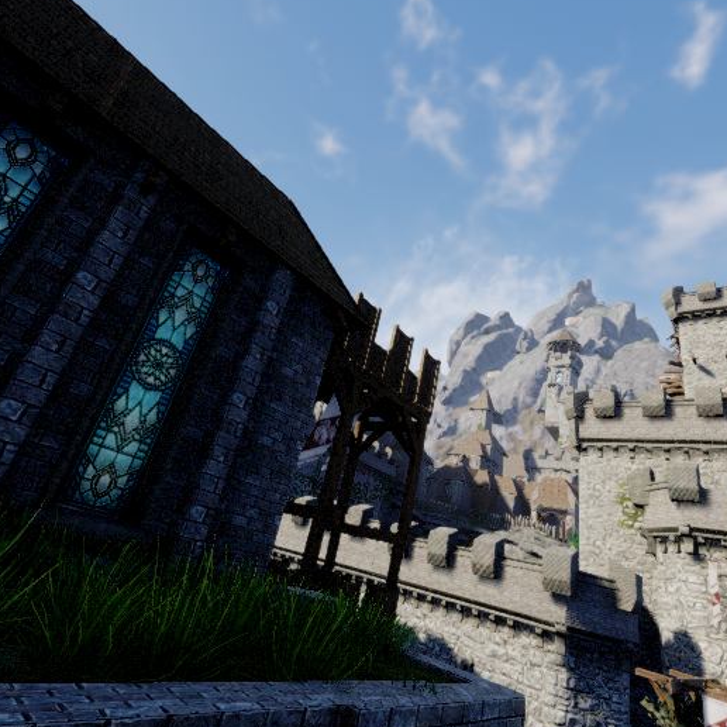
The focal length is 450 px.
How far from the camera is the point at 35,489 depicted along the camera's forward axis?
5868 mm

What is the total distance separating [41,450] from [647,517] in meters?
31.4

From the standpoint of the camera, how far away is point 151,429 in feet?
23.9

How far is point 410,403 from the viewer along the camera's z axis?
15966 millimetres

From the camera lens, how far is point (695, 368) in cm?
4089

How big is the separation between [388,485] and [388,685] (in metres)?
61.8

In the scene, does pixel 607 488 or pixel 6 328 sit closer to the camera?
pixel 6 328

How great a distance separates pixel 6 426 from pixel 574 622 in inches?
1015

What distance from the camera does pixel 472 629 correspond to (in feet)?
85.1

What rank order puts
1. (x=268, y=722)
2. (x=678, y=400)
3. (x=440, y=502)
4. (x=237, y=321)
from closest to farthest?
(x=268, y=722) → (x=237, y=321) → (x=678, y=400) → (x=440, y=502)

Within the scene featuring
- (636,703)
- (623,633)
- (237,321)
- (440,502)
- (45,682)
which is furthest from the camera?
(440,502)

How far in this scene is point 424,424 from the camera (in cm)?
1652

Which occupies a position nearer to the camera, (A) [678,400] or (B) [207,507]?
(B) [207,507]

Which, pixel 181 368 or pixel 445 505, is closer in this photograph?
pixel 181 368

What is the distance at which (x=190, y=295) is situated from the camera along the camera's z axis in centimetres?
797

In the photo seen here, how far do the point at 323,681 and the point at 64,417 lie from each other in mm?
4733

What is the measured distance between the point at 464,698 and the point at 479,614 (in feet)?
78.5

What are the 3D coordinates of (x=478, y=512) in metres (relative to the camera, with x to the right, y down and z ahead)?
(18.09, 23.39, 73.43)

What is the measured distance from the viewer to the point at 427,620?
1090 inches

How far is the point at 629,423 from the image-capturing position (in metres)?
32.0

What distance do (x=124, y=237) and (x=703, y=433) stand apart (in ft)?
112

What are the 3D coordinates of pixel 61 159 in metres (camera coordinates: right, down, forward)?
(-4.56, -3.08, 6.54)

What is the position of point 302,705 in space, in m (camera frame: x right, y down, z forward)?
(-0.46, 2.52, 3.47)
